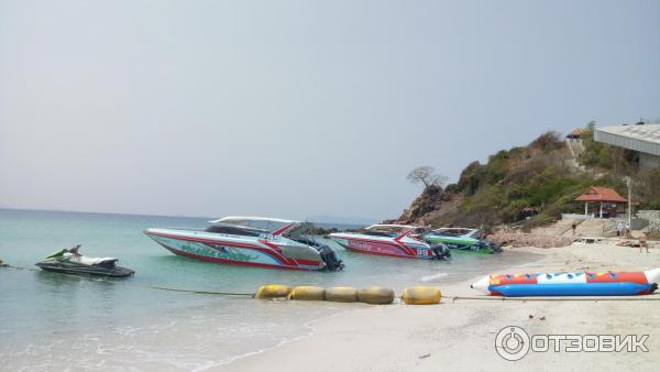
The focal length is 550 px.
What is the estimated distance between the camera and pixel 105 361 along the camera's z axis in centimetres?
880

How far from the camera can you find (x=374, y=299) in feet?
45.2

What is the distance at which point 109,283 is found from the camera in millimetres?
17594

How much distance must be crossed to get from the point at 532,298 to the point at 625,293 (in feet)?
6.38

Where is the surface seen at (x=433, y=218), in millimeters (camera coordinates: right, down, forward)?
(12491, 3899, 65562)

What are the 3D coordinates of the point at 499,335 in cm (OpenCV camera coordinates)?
(280, 246, 899)

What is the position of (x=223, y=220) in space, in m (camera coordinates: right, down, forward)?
(-5.12, 1.67, 26.33)

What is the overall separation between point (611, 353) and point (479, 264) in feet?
71.6

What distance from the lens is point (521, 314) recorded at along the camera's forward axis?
10789mm

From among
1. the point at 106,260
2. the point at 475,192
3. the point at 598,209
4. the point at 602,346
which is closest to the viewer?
the point at 602,346

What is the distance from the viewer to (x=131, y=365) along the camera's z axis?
8531mm

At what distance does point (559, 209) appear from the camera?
50.5 metres

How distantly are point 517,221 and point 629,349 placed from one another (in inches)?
1948

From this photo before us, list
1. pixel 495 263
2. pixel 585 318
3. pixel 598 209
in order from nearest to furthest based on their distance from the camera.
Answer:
1. pixel 585 318
2. pixel 495 263
3. pixel 598 209

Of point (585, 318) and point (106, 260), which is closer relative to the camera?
point (585, 318)

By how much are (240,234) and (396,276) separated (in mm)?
7518

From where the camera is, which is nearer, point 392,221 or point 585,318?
point 585,318

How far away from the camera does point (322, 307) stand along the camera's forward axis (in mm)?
13531

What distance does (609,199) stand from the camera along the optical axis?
45.4 metres

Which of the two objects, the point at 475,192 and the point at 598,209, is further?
the point at 475,192

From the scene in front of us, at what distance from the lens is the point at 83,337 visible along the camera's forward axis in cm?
1054

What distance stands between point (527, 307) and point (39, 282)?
48.3ft

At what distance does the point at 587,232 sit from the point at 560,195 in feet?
45.8
